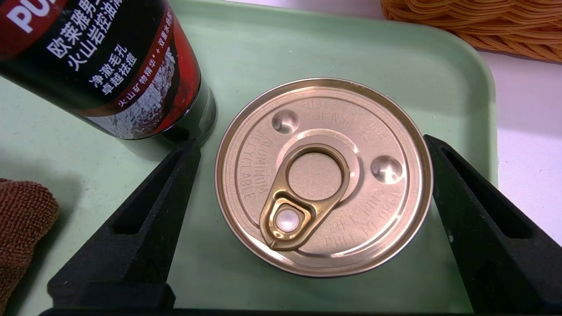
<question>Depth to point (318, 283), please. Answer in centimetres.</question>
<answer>Roughly 10.6 centimetres from the viewpoint.</answer>
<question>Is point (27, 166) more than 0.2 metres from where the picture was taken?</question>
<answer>No.</answer>
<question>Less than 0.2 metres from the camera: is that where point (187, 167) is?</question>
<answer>Yes.</answer>
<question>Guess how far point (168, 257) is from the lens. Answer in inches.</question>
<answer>Approximately 3.3 inches.</answer>
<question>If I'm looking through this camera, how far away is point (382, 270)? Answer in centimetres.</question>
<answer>Roughly 10.6 centimetres from the viewpoint.</answer>
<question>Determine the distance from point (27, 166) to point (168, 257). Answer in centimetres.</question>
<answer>It comes to 10.3 centimetres.</answer>
